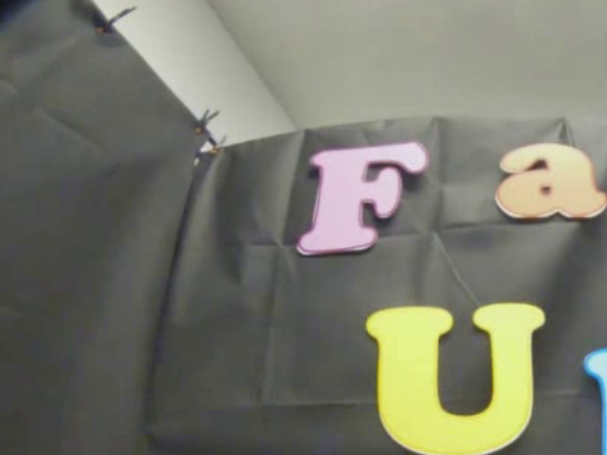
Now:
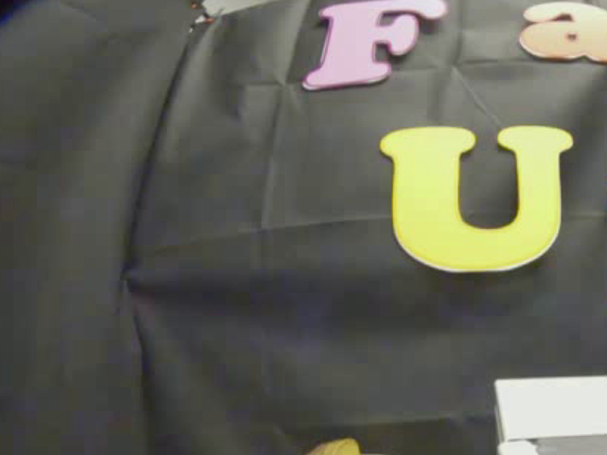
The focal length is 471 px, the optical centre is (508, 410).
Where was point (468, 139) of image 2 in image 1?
[446, 320]
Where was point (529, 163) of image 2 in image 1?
[503, 345]
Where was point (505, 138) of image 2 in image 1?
[481, 317]
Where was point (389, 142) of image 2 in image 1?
[373, 322]
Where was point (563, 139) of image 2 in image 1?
[535, 316]
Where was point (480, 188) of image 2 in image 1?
[458, 372]
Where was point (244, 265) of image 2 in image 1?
[250, 436]
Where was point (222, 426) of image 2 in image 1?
out of view
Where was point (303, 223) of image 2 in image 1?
[301, 402]
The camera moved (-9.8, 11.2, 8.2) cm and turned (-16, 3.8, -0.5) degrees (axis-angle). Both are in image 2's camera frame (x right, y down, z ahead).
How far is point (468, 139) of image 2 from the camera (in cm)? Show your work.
In image 1: (446, 320)
Lens distortion: too large to triangulate
Estimated depth ~ 70.0 cm
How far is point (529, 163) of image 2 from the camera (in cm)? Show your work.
In image 1: (503, 345)
Lens distortion: too large to triangulate
Estimated depth ~ 72.8 cm
